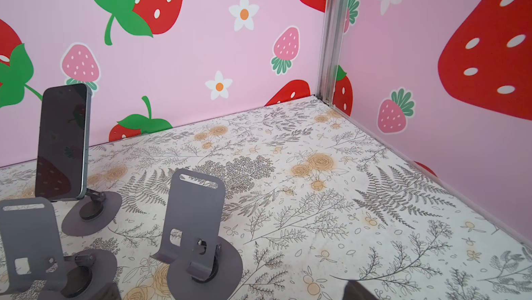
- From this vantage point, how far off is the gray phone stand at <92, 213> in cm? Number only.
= 34.1
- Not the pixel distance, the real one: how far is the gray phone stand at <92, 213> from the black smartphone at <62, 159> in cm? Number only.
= 8.8
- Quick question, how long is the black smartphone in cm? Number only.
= 14.6
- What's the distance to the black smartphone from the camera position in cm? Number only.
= 29.7
